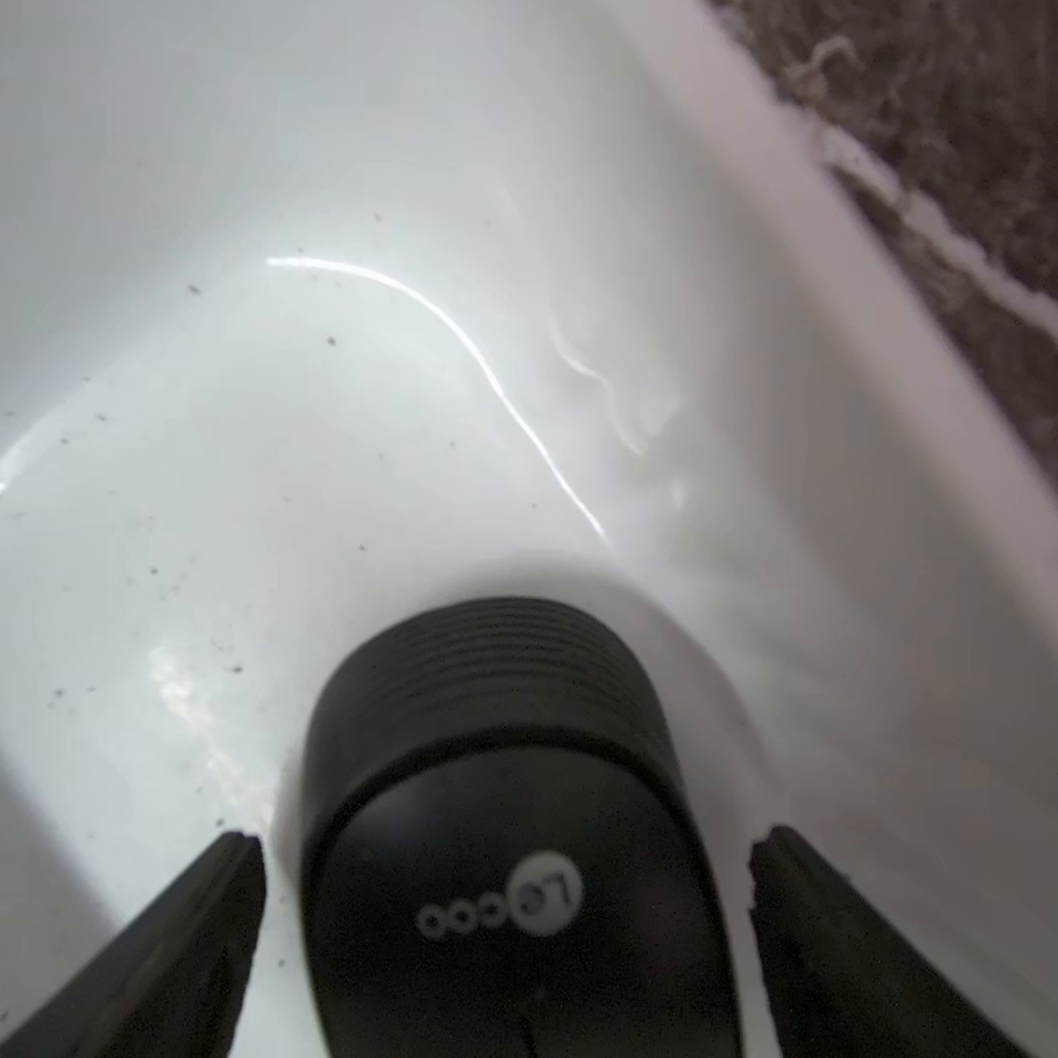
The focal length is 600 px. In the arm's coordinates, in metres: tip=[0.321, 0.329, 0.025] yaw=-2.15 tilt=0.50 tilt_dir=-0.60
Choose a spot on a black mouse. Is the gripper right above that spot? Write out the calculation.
Black mouse: pixel (515, 922)
Spot straight below the gripper: (503, 867)
Error right in the image: about 0.001 m
Error up in the image: about 0.003 m
Image right, in the arm's axes = (cos(yaw), sin(yaw)) = (cos(-2.15), sin(-2.15)) = (-0.547, -0.837)
Image up, in the arm's axes = (-sin(yaw), cos(yaw)) = (0.837, -0.547)
Move = error right * image right + error up * image up = 0.001 * (-0.547, -0.837) + 0.003 * (0.837, -0.547) = (0.002, -0.002) m
New position = tip + move = (0.321, 0.329) + (0.002, -0.002) = (0.323, 0.327) m
Distance to move = sqrt(0.002^2 + (-0.002)^2) = 0.003 m
Lined up (within 0.02 m)? 0.003 < 0.02, so yes
